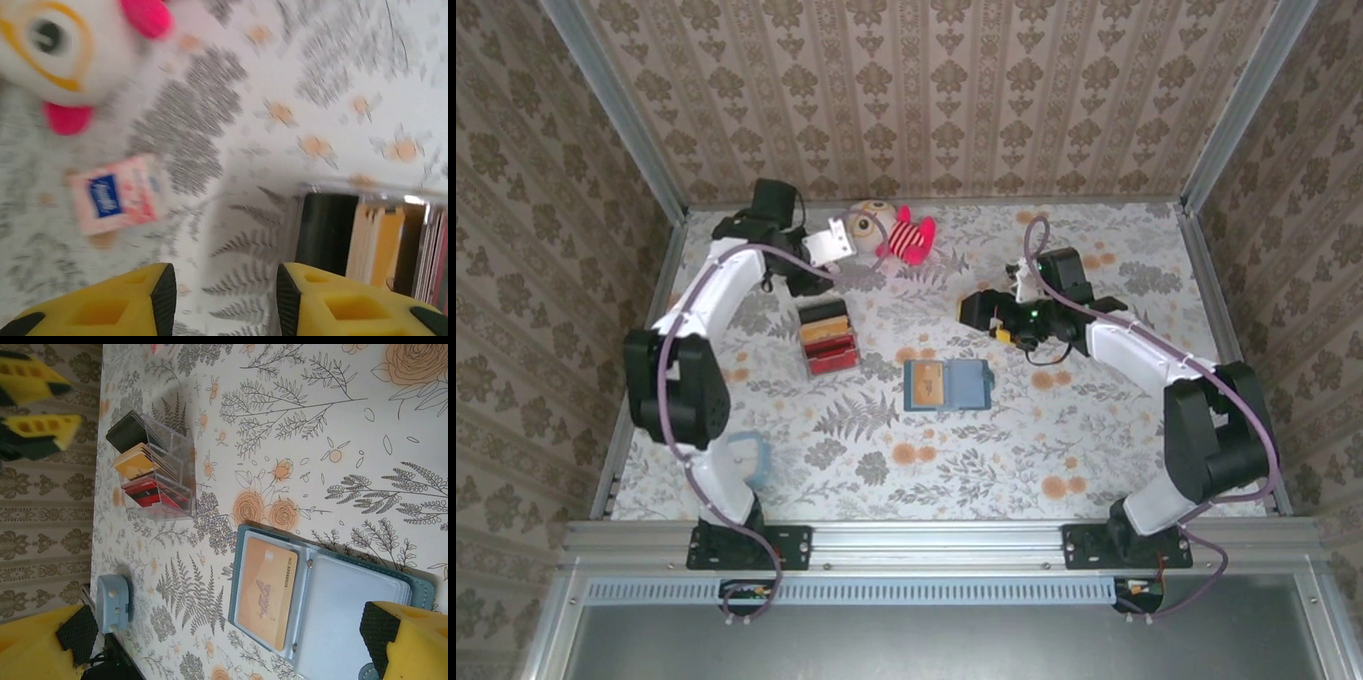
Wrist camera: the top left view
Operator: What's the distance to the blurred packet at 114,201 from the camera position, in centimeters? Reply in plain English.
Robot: The depth of the blurred packet at 114,201 is 24.3 cm.
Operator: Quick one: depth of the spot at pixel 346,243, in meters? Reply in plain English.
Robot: The spot at pixel 346,243 appears at a camera distance of 0.159 m.
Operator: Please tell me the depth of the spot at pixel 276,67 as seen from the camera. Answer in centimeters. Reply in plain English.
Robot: The spot at pixel 276,67 appears at a camera distance of 23.2 cm.
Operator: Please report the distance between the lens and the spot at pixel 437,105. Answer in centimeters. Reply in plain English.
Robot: Along the camera's viewing axis, the spot at pixel 437,105 is 20.1 cm out.
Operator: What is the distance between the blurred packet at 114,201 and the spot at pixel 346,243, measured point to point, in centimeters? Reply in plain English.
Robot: The blurred packet at 114,201 and the spot at pixel 346,243 are 17.2 cm apart.
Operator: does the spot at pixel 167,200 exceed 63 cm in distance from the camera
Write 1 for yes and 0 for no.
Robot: 0
